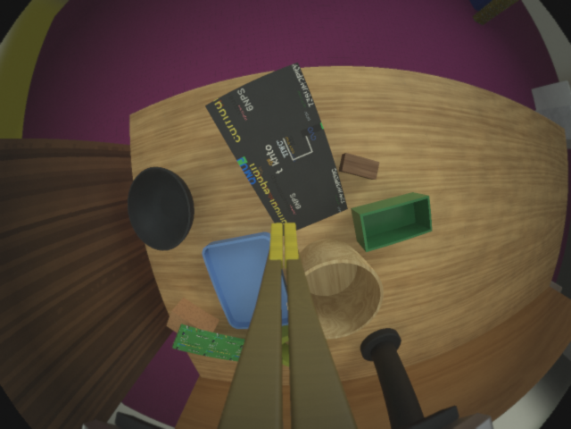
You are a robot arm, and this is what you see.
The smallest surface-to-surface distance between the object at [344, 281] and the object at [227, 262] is 0.016 m.
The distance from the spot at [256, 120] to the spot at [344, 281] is 0.275 m.
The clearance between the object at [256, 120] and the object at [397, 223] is 0.004 m.
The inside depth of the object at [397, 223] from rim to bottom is 0.046 m.
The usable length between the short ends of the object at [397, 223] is 0.105 m.
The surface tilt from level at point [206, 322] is 90°.
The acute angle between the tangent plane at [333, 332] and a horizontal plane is 87°.
